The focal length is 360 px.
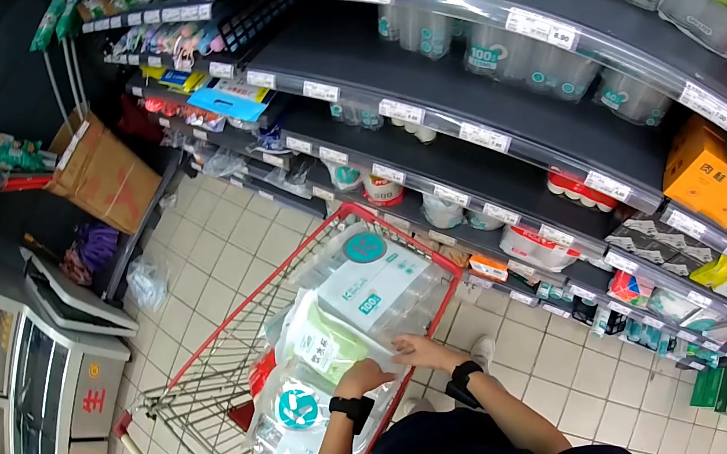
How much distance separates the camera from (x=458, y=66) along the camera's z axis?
702mm

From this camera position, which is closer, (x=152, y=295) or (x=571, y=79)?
(x=571, y=79)

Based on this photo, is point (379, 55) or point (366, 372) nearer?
point (366, 372)

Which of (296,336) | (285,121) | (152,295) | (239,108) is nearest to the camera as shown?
(296,336)

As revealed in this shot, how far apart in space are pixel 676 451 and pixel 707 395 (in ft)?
1.150

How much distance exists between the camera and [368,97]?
0.722 m

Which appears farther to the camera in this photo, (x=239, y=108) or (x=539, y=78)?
(x=239, y=108)

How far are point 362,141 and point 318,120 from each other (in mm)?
188

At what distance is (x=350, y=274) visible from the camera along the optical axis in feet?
2.674

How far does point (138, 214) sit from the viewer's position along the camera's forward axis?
5.878ft

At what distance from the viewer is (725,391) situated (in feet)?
2.816

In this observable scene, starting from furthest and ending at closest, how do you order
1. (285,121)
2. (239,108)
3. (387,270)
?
(285,121) > (239,108) > (387,270)

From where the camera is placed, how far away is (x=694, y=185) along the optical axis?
42.6 cm

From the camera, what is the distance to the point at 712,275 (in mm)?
582

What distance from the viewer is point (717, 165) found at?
36.5cm

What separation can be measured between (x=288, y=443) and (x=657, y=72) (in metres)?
0.942

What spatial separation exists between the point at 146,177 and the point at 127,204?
0.287 meters

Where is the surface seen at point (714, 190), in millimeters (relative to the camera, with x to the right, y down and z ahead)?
(608, -82, 399)

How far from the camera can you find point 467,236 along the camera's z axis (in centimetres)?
117.0

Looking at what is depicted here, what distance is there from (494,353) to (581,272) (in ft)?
1.893

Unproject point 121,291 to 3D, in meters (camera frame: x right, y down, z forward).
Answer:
(-1.575, 0.357, 1.862)

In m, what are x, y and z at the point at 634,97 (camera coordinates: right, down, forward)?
(0.530, -0.283, 0.535)

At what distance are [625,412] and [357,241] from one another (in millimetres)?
1502
